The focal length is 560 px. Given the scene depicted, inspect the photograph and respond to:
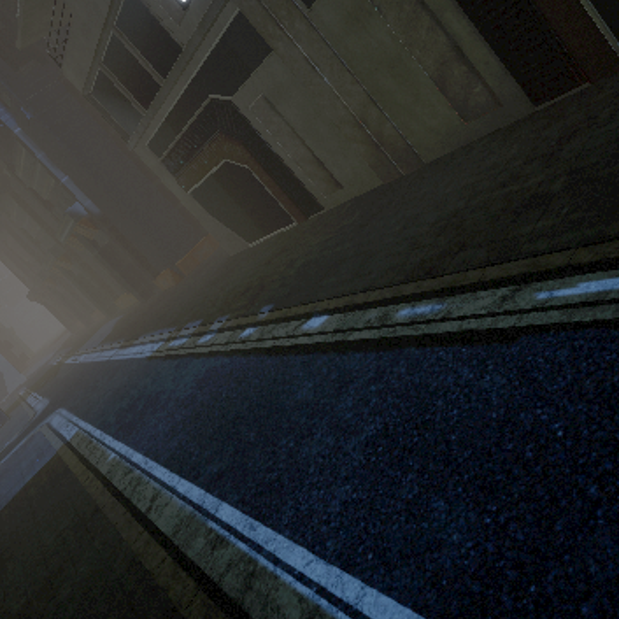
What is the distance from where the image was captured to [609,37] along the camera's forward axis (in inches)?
335

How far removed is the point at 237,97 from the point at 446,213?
8675mm

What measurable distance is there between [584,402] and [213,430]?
6506 millimetres

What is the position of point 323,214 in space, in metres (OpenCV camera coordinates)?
(0.41, -2.95, 16.89)

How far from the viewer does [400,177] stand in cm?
1366

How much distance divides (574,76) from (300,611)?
912cm

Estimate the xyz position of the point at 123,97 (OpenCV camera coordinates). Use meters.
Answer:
(-7.03, -8.03, 20.09)

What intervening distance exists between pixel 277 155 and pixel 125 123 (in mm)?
8687

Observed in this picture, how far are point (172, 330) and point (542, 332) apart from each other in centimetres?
1596

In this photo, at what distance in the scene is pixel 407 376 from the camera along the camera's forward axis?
6579 mm

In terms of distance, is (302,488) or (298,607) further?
(302,488)

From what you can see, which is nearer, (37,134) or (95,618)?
(95,618)

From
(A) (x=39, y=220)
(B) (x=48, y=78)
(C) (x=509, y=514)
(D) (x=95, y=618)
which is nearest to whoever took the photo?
(C) (x=509, y=514)

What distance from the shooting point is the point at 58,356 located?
53.0m

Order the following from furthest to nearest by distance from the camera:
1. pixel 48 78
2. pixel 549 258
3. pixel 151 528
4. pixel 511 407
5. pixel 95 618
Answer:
1. pixel 48 78
2. pixel 151 528
3. pixel 95 618
4. pixel 549 258
5. pixel 511 407

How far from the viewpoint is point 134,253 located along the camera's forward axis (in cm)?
3122

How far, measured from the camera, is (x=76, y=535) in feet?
34.5

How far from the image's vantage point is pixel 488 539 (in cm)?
421

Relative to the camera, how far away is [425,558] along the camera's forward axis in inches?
177

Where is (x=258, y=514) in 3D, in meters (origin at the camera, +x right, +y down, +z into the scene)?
(-0.58, 2.23, 6.64)

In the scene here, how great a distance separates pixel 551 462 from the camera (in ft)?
14.1

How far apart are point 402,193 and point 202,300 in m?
10.1

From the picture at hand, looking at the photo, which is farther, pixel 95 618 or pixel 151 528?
pixel 151 528
